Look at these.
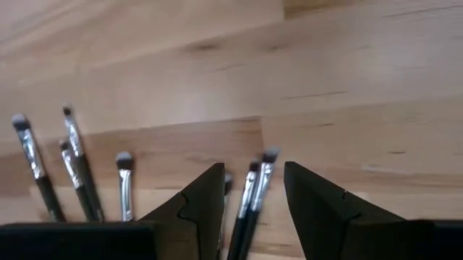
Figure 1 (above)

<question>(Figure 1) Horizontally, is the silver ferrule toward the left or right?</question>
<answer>left</answer>
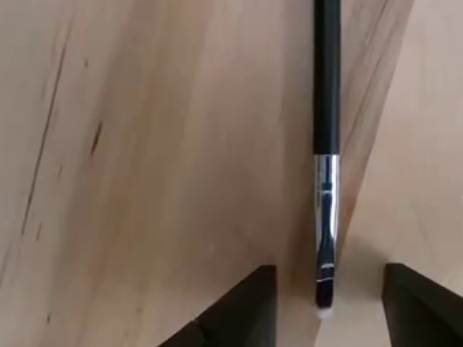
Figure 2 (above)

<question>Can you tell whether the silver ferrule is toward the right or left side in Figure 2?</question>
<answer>right</answer>
